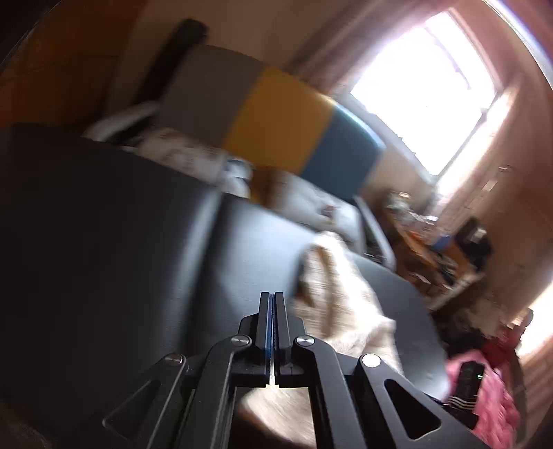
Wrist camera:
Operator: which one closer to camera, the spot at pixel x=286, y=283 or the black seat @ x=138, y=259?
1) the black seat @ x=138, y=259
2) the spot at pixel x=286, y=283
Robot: 1
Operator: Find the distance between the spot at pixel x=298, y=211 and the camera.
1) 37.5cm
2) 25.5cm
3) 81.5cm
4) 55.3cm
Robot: 3
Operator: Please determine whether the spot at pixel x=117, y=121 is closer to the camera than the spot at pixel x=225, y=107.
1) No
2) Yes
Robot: 2
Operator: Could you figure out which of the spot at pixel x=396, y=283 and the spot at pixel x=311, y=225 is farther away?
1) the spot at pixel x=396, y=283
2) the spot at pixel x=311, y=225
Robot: 2
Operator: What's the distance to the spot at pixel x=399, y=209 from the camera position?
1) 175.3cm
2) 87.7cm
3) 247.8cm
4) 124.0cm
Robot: 4
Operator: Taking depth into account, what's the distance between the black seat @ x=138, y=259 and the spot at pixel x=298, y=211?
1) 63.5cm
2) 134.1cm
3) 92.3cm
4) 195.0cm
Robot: 1
